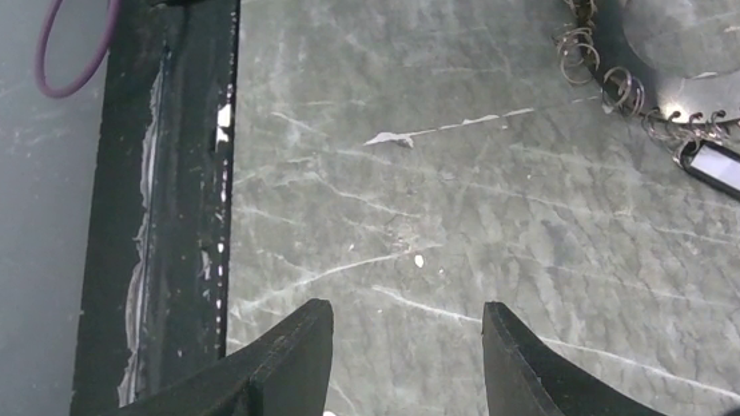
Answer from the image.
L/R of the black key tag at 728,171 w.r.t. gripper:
Right.
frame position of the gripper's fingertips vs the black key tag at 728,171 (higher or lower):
Lower.
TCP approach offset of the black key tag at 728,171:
14.5 cm.
